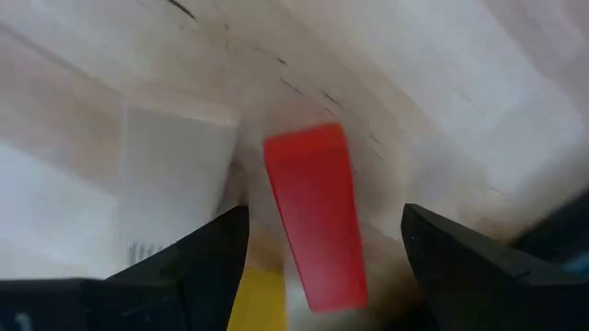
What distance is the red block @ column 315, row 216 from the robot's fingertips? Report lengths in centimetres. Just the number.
1.4
